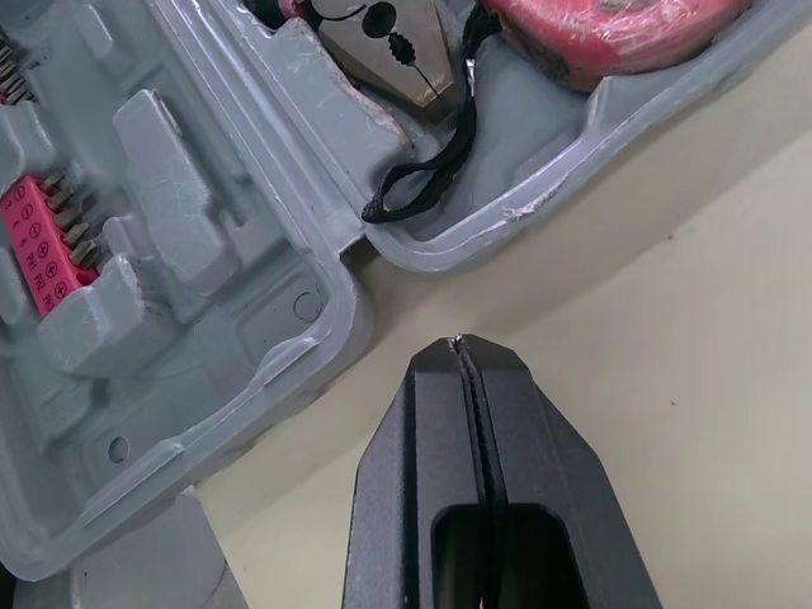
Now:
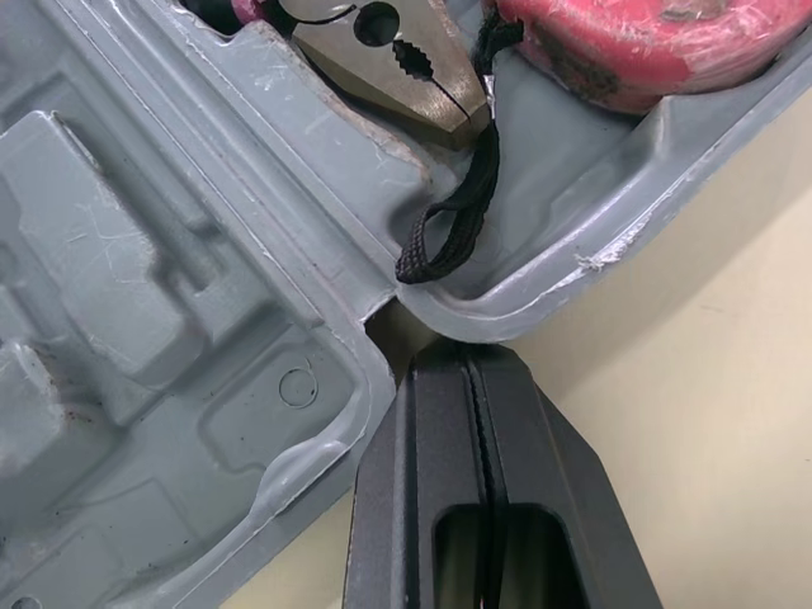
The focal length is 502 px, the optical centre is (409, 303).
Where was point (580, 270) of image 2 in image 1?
[505, 219]
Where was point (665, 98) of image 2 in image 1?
[605, 78]
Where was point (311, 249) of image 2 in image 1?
[311, 197]
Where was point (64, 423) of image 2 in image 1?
[143, 313]
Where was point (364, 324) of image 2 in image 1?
[340, 254]
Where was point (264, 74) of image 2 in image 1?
[295, 60]
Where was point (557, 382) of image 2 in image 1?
[504, 318]
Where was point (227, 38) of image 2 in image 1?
[273, 32]
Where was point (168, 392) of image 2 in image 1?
[215, 302]
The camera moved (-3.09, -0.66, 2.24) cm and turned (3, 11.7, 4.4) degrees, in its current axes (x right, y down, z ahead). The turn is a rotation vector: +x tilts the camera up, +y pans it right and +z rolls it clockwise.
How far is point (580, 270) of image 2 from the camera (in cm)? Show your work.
In image 1: (505, 219)
Lens distortion: small
Corrected for the turn = (505, 219) rotated by (-3, -11.7, -4.4) degrees = (396, 244)
Parallax in x = 396 − 580 = -184 px
Pixels from centre = 396 − 409 = -13 px
Depth = (focal length × move right − pixels from centre × move ahead) / parallax = (502 × (-3.09) − (-13) × 2.24) / (-184) = (-1551.18 − (-29.12)) / (-184) = -1522.06 / (-184) = 8.3 cm
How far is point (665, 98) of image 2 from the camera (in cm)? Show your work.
In image 1: (605, 78)
Lens distortion: small
Corrected for the turn = (605, 78) rotated by (-3, -11.7, -4.4) degrees = (476, 110)
Parallax in x = 476 − 665 = -189 px
Pixels from centre = 476 − 409 = 67 px
Depth = (focal length × move right − pixels from centre × move ahead) / parallax = (502 × (-3.09) − 67 × 2.24) / (-189) = (-1551.18 − 150.08) / (-189) = -1701.26 / (-189) = 9.0 cm
